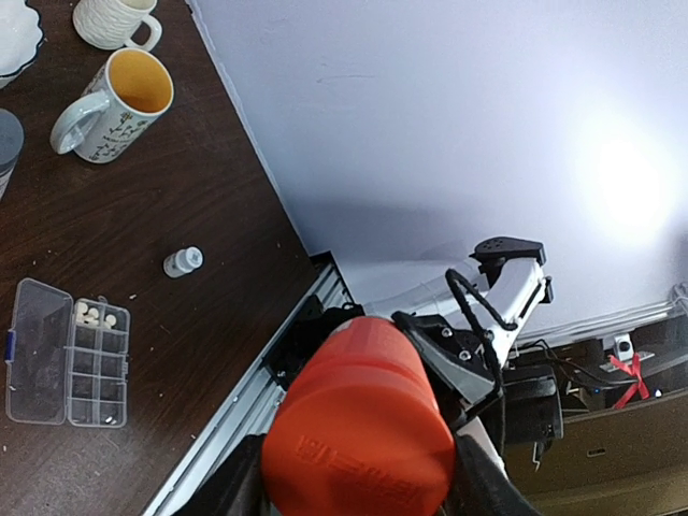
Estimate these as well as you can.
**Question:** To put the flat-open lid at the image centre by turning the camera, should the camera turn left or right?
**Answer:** left

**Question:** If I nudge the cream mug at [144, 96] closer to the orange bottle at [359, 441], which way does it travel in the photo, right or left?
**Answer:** right

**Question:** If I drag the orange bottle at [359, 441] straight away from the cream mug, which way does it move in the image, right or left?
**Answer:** right

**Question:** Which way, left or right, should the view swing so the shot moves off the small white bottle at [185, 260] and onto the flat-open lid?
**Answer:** left

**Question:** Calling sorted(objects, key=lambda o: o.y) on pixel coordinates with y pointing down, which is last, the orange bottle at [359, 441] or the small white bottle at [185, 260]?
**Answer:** the orange bottle

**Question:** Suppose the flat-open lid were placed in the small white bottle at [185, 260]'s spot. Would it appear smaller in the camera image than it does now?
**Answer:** yes

